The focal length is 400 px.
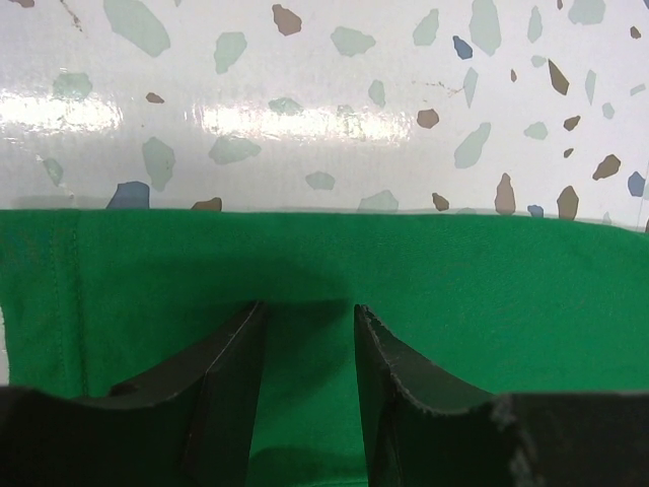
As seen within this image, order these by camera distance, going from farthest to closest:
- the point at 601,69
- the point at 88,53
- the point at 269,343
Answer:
the point at 601,69 > the point at 269,343 > the point at 88,53

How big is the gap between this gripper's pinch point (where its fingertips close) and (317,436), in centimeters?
5.8

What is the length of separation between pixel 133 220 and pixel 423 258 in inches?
4.38

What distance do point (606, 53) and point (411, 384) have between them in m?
0.20

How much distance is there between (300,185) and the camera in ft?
0.49

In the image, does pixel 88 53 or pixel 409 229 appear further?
pixel 409 229

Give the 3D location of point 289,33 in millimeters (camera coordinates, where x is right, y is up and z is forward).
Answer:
(-14, 74, 136)

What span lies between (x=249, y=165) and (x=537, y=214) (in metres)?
0.14

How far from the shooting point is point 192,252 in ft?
0.45

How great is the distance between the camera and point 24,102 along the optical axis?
0.12 metres

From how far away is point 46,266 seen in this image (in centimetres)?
12.3

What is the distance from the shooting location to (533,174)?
185mm

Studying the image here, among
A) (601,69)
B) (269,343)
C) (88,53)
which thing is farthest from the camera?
(601,69)

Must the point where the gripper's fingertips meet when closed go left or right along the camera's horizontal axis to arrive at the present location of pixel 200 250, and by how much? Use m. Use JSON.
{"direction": "left", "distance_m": 0.037}

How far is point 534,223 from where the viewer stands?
0.18 meters

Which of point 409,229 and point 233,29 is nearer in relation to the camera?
point 233,29

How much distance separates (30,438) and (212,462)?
4.9 cm

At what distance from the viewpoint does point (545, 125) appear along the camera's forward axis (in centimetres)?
18.1

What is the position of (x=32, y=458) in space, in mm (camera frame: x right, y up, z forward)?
(-27, -19, 35)

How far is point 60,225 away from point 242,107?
0.229 ft

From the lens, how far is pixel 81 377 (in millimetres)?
132

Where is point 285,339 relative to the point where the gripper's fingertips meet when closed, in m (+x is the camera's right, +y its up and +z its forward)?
(-0.010, -0.012, 0.005)

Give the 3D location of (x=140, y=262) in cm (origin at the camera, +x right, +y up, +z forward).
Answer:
(-6.4, -0.5, 13.2)

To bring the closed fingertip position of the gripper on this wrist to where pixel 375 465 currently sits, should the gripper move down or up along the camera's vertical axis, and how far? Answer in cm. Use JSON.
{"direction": "down", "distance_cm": 2.4}

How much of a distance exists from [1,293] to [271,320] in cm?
8.5

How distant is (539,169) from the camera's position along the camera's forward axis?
7.31 inches

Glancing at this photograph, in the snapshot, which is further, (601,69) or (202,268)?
(601,69)
